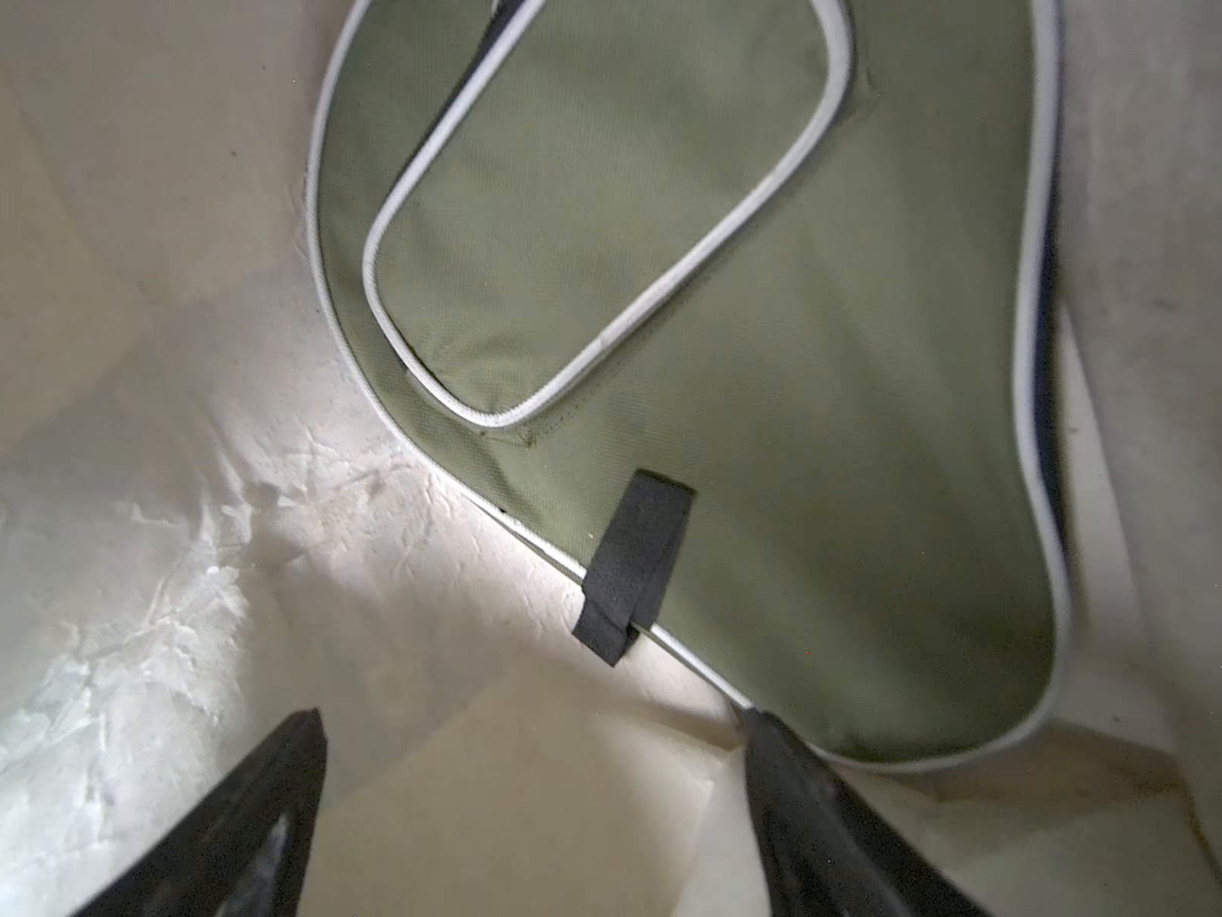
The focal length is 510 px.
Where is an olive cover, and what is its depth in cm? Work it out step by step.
Pixel: (778, 398)
Endpoints: (363, 386), (1051, 386)
Size in the image = 1051 - 363 = 688 px
Physical size ≈ 23.5 cm
Distance from the camera = focal length * physical size / size in the image = 510 * 23.5 / 688 = 17.4 cm
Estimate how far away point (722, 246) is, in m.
0.158
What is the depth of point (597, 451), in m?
0.189
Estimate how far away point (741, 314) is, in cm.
16.1
